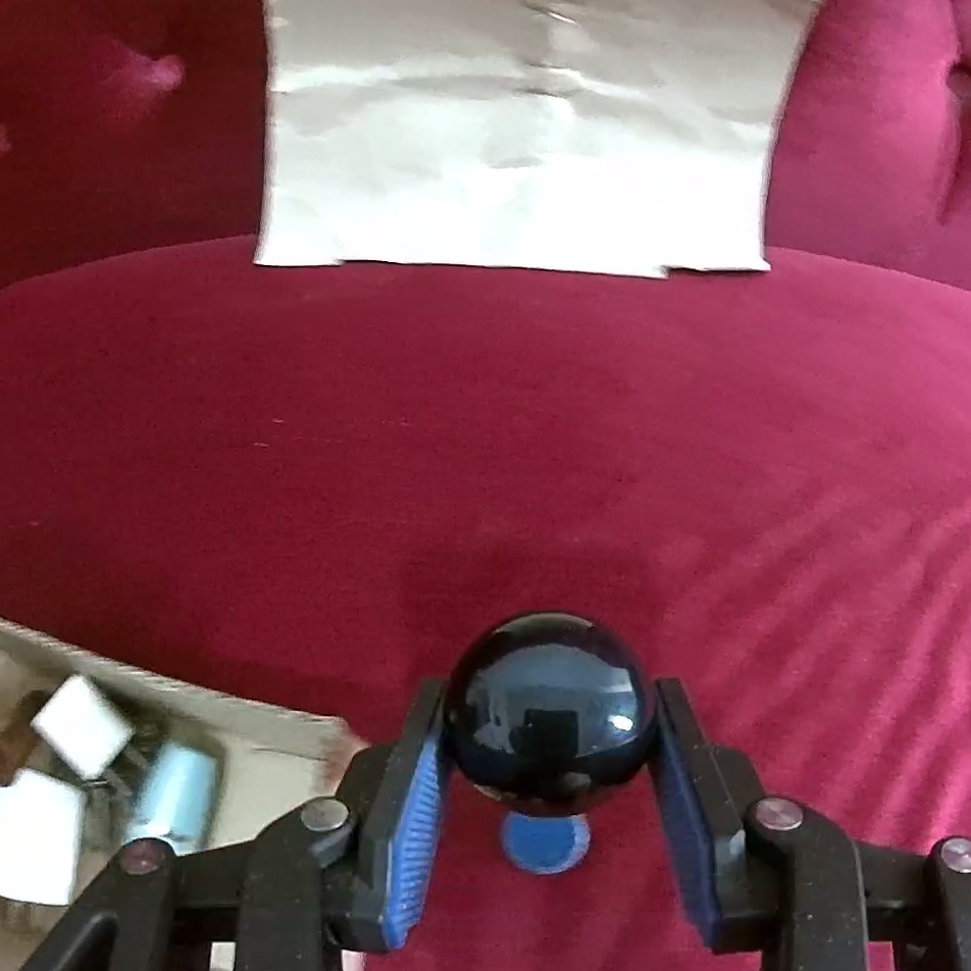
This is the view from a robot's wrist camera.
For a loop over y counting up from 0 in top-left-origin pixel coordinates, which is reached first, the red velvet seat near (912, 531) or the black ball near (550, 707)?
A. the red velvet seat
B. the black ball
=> A
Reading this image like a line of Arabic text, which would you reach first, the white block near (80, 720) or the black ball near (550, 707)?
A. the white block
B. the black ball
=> B
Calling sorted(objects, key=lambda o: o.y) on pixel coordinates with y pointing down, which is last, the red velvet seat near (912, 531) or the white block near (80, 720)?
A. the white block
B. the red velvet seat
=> A
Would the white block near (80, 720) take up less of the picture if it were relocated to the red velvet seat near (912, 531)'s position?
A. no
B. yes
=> B
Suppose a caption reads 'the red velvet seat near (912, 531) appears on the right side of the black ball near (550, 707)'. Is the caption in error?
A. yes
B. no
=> B
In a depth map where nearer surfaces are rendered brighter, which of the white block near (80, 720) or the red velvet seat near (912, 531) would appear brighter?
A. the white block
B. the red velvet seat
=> A
